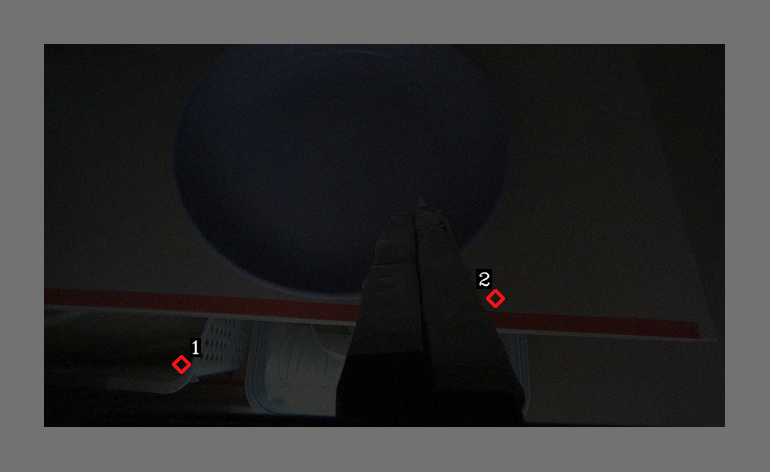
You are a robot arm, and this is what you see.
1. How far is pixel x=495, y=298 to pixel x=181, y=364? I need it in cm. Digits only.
39.4
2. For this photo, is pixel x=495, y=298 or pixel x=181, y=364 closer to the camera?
pixel x=495, y=298
